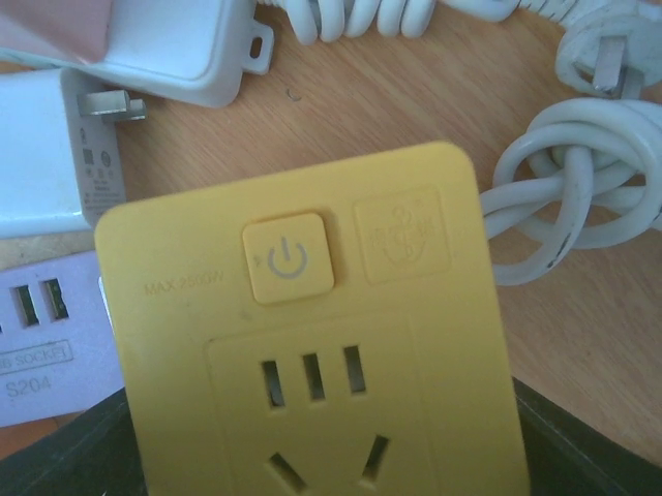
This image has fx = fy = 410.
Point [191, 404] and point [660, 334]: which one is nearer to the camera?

point [191, 404]

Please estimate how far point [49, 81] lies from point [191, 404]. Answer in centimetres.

~10.9 cm

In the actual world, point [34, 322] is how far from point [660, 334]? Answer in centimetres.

~21.9 cm

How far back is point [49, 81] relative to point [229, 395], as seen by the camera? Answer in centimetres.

~5.6 cm

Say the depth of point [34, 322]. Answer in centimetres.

~12.5 cm

